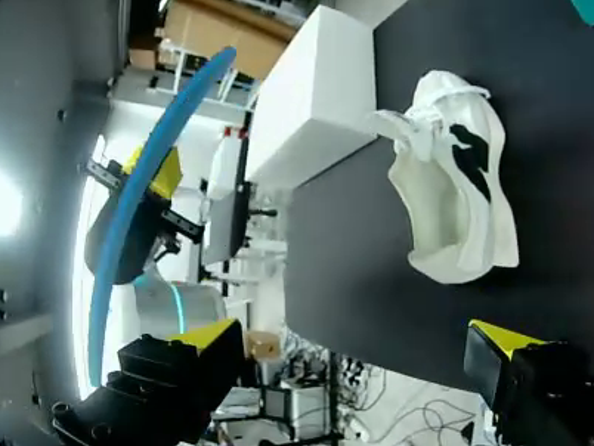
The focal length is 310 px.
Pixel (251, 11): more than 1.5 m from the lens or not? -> Yes.
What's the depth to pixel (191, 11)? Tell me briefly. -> Pixel (191, 11) is at a depth of 2.60 m.
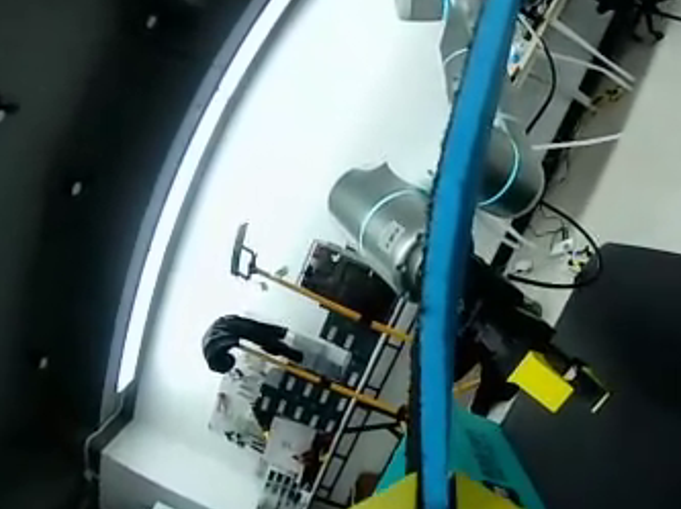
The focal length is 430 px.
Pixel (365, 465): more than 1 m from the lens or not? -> Yes.
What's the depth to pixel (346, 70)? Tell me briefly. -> Pixel (346, 70) is at a depth of 3.05 m.
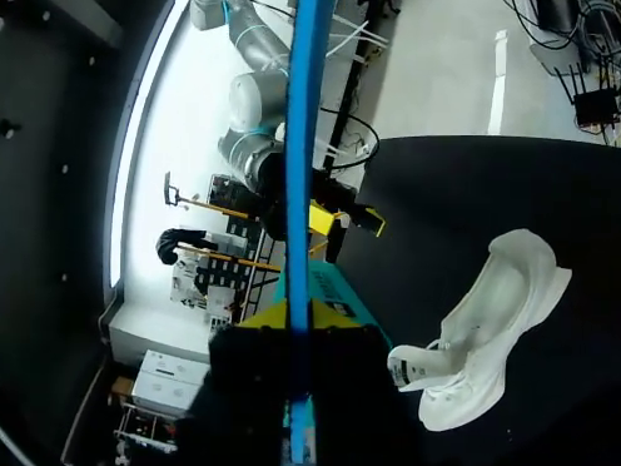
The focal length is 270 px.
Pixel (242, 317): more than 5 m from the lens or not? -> No.
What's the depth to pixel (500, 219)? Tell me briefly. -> Pixel (500, 219) is at a depth of 0.31 m.
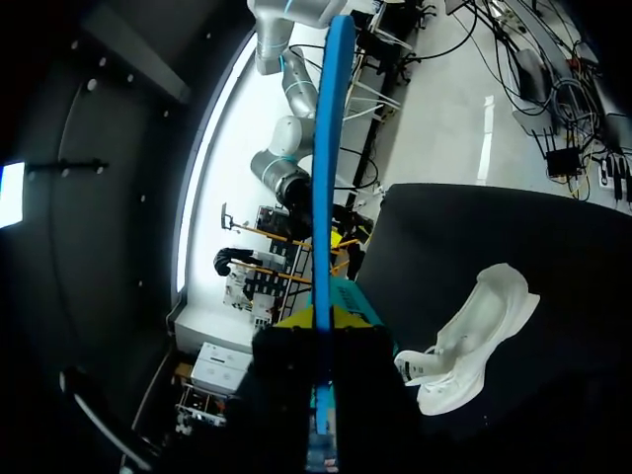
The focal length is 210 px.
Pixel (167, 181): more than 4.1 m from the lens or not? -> No.
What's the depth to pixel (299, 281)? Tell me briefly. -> Pixel (299, 281) is at a depth of 3.17 m.
